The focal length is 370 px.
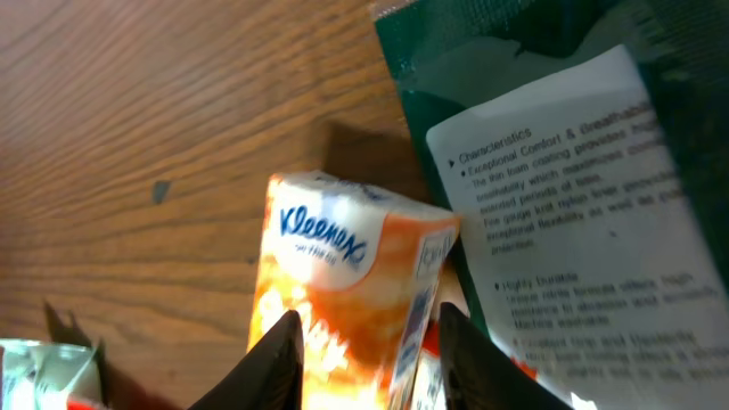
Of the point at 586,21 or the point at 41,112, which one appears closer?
the point at 586,21

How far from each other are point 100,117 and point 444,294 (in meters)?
0.209

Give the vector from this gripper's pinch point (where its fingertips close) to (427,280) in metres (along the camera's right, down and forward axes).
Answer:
(0.018, -0.014, 0.003)

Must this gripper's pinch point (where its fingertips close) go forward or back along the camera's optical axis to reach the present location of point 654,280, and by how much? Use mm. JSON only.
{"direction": "back", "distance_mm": 19}

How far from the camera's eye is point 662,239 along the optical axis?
7.5 centimetres

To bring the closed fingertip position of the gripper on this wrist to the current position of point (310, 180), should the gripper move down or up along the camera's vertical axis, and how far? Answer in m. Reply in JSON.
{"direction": "up", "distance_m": 0.042}

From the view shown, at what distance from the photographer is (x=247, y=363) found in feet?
0.224

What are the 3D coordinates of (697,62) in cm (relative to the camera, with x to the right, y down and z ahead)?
(6.5, -2.7, 7.1)

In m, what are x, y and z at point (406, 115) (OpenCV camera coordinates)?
(0.014, -0.027, 0.112)

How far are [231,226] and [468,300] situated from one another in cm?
10.4

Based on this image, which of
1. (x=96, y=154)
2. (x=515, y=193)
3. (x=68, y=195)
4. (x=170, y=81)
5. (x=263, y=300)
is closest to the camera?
(x=515, y=193)

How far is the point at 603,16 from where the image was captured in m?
0.080

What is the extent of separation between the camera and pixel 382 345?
94 mm

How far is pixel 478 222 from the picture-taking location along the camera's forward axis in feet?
0.327

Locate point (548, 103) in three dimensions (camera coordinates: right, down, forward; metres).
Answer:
(0.043, -0.023, 0.085)

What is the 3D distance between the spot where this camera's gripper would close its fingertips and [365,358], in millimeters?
5

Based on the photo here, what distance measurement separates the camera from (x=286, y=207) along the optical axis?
104 millimetres

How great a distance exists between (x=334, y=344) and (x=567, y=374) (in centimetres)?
5.8

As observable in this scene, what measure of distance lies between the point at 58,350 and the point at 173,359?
10.4 cm

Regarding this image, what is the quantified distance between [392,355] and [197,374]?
0.133 metres

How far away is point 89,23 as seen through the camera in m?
0.202

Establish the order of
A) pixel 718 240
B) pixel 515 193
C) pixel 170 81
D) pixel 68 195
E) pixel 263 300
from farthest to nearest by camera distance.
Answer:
pixel 68 195 → pixel 170 81 → pixel 263 300 → pixel 515 193 → pixel 718 240

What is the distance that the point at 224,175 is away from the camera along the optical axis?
15.9cm

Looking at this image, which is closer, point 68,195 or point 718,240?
point 718,240

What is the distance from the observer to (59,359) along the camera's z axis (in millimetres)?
228

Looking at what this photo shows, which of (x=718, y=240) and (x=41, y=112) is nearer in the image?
(x=718, y=240)

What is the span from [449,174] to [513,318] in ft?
0.136
